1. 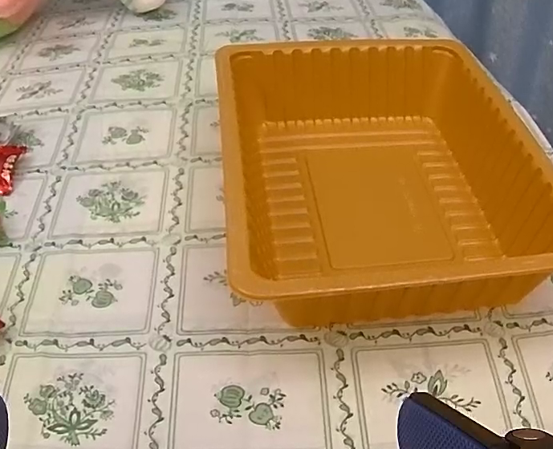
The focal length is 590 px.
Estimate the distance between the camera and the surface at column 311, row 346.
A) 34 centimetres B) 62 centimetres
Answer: A
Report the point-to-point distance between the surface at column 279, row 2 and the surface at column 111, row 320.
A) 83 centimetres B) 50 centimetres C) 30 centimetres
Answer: B
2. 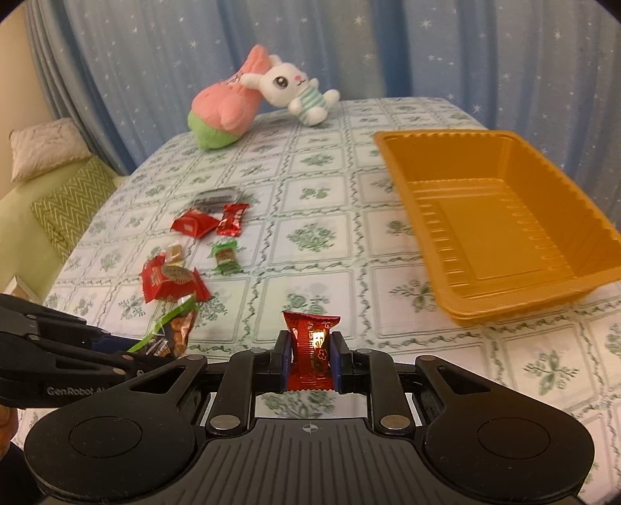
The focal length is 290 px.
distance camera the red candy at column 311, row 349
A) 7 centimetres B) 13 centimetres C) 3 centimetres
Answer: B
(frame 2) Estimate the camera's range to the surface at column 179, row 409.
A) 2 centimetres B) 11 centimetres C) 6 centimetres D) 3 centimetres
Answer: C
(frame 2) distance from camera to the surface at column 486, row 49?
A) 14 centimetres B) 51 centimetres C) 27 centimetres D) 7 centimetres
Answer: B
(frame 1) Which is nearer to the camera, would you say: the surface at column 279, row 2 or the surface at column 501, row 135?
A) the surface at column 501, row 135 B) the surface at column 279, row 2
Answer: A
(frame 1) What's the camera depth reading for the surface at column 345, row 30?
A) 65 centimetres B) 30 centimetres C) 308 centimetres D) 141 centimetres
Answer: A
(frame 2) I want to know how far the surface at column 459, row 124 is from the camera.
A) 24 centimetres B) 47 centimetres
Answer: B
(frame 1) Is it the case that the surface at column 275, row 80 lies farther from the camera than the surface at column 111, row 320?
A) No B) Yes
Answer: B
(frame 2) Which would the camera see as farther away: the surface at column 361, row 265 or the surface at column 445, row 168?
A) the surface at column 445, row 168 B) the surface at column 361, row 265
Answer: A
